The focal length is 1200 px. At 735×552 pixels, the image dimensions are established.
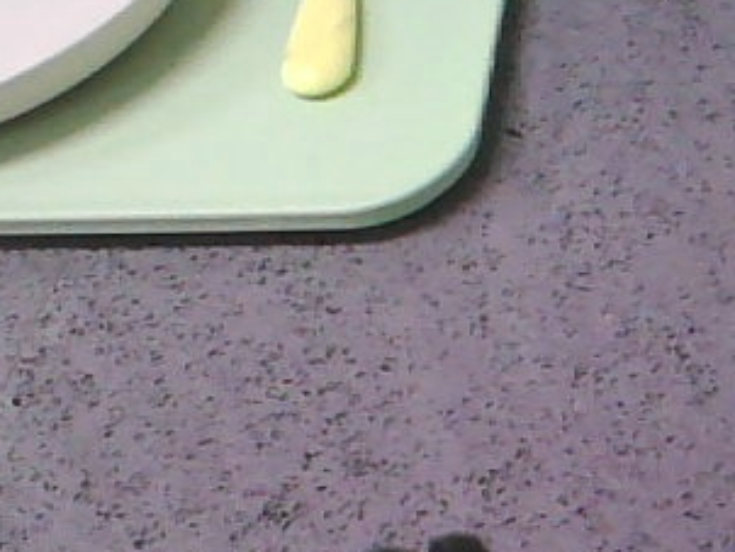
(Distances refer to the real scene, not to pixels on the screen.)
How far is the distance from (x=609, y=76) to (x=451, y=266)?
83 mm

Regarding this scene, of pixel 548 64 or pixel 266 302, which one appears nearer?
pixel 266 302

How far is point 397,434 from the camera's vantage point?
276 mm

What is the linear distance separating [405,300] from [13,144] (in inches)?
5.93

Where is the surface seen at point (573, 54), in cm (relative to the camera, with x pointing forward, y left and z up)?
(35.8, -6.1, 6.6)

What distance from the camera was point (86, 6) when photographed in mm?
427

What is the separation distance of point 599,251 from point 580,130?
0.156ft

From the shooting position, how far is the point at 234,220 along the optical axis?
32.0 cm

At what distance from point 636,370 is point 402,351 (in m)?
0.057

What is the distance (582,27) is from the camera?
14.41 inches

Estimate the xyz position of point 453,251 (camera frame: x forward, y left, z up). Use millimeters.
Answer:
(313, -23, 6)

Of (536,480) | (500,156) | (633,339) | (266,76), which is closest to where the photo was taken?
(536,480)

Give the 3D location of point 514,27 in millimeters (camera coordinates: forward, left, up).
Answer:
(373, -46, 77)

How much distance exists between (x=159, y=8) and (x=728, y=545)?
24.9cm

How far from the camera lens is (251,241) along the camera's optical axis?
13.07 inches

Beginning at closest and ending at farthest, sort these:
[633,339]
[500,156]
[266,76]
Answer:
[633,339] < [500,156] < [266,76]

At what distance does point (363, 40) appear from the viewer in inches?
15.05

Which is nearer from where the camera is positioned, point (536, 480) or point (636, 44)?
point (536, 480)

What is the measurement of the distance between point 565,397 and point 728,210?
7.0 cm

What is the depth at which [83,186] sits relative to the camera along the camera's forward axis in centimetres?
36.0

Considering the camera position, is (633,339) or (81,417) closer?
(633,339)

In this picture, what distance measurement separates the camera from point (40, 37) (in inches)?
16.40

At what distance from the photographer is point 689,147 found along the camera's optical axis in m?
0.320
